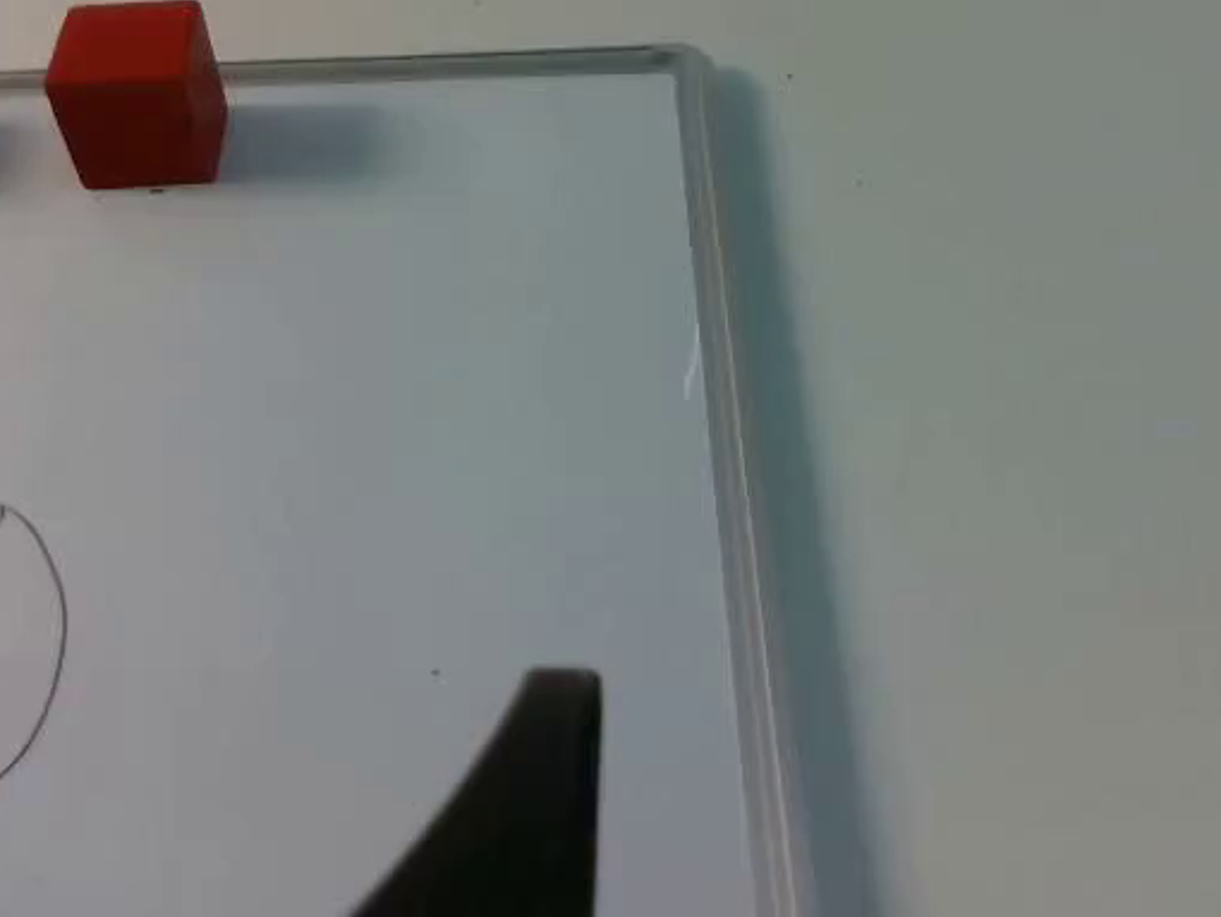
the red cube measured width (millimetres):
60
distance camera to the red cube (millimetres):
518
